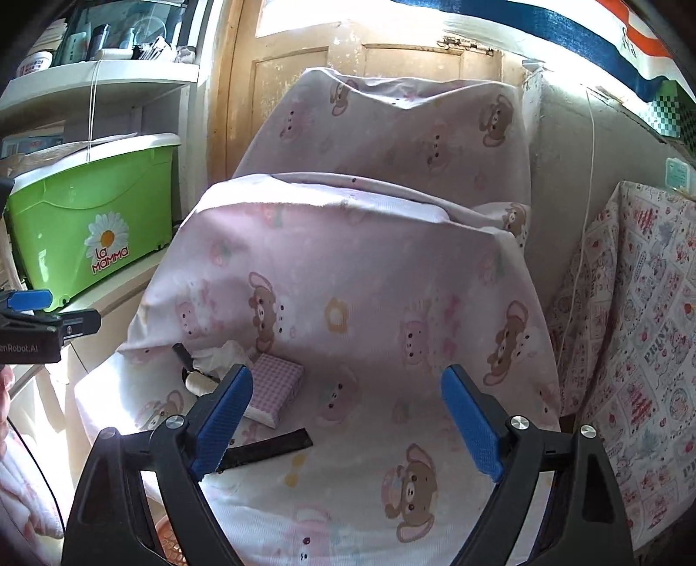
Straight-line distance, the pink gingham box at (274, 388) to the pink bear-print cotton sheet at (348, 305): 111 mm.
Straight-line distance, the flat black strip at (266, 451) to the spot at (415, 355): 169 mm.
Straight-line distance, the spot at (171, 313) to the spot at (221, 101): 669 mm.
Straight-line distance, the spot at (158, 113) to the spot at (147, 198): 305 mm.
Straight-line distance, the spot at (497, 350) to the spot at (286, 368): 219 mm.
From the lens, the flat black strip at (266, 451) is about 208 mm away.
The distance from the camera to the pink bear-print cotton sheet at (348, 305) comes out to 243 mm.
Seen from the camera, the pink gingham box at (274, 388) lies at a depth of 248 mm.
